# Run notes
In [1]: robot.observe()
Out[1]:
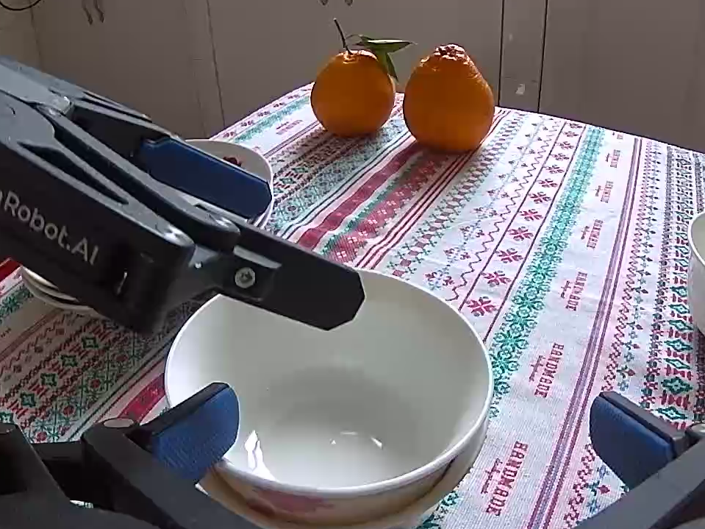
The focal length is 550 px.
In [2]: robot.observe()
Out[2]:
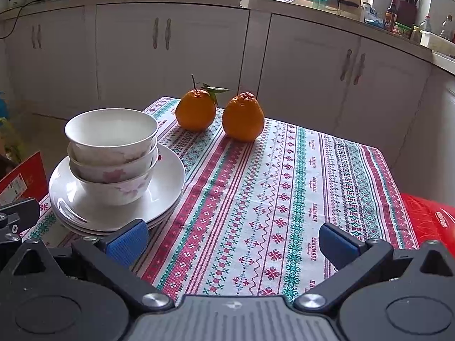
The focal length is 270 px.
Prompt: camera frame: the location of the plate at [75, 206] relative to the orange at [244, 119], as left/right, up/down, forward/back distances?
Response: left by 22.0 cm, then down by 13.5 cm, then back by 19.4 cm

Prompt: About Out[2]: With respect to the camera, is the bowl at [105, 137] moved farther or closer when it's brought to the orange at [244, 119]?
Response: farther

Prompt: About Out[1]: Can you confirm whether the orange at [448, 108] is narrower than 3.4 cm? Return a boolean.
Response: false

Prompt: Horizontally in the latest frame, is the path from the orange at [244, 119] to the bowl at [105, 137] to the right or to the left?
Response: left

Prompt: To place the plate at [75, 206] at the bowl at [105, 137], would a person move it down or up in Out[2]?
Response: up

